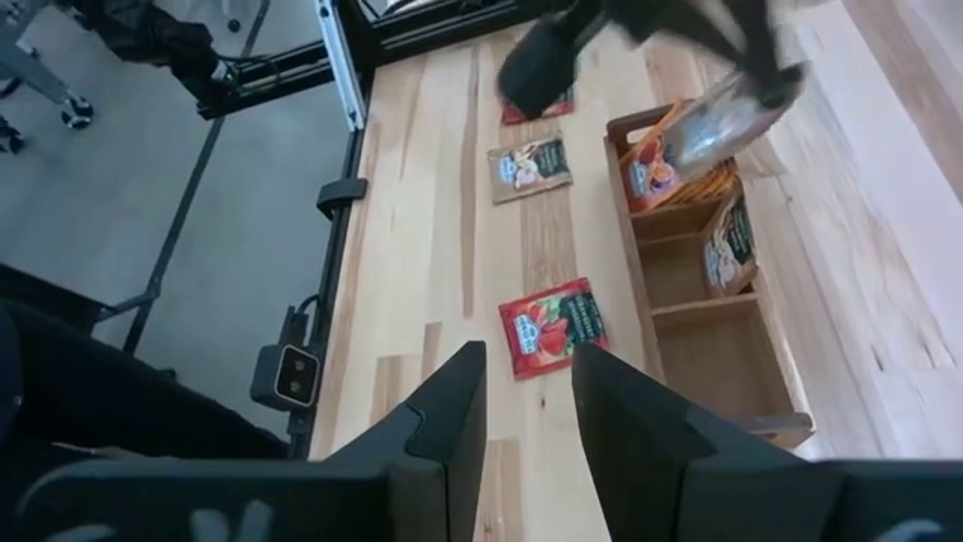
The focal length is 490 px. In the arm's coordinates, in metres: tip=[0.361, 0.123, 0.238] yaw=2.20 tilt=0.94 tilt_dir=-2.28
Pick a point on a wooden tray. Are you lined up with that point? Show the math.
Wooden tray: pixel (716, 353)
Spot straight below the gripper: (619, 495)
Offset right in the picture ≈ 0.078 m
Offset up in the picture ≈ 0.085 m
Picture right, in the arm's axes = (cos(yaw), sin(yaw)) = (cos(2.20), sin(2.20)) = (-0.589, 0.808)
Picture up, in the arm's axes = (-sin(yaw), cos(yaw)) = (-0.808, -0.589)
Move = offset right × picture right + offset up × picture up = 0.078 × (-0.589, 0.808) + 0.085 × (-0.808, -0.589) = (-0.115, 0.013) m
Target = tip + move = (0.361, 0.123) + (-0.115, 0.013) = (0.246, 0.136) m
Distance to move = √((-0.115)² + 0.013²) = 0.116 m
Lined up (within 0.02 m)? 0.116 ≥ 0.02, so no
